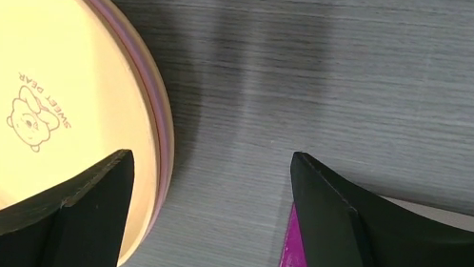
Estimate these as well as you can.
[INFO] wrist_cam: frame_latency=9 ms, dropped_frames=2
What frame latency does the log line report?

The log reports a frame latency of 9 ms.

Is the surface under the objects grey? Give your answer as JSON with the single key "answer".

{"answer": "yes"}

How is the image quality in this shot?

Fairly soft, with low detail

To center the gripper on the orange-yellow plate at 26,94, go left or right?

I'd say left.

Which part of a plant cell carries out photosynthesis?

The chloroplast

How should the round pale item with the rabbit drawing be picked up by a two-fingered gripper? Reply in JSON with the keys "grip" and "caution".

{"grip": "pinch it by the rim", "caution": "close gently and keep it level so it doesn't slip"}

What's the forward offset of the orange-yellow plate at 26,94 from the fingertips along the tool axis? A rough figure will do.

74 mm.

